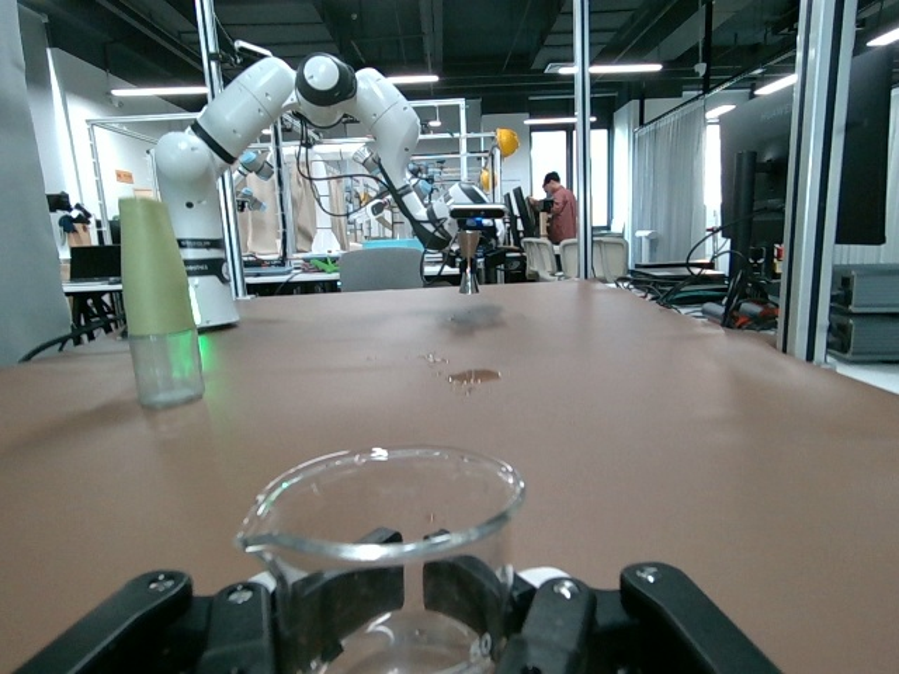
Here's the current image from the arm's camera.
the bottle at [163, 343] maximum length:
232 mm
distance from the bottle at [163, 343] to the jigger at [469, 239]:
533 mm
closest to lens, the jigger at [469, 239] or the cup at [363, 610]:
The cup
